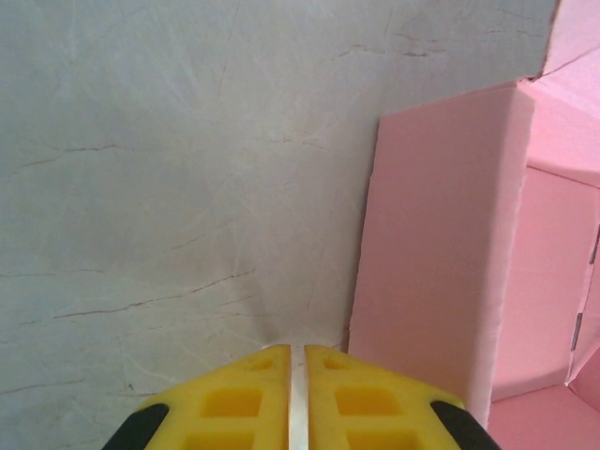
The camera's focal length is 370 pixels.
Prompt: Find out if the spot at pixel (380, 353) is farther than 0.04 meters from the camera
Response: Yes

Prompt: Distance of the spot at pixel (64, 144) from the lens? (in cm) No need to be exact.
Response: Looks like 7 centimeters.

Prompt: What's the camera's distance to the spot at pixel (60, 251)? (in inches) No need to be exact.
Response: Looks like 3 inches.

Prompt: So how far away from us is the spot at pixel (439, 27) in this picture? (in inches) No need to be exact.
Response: 4 inches from the camera.

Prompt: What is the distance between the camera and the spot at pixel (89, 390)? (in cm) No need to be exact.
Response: Estimated at 8 centimeters.

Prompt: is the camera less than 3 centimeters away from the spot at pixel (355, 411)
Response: No

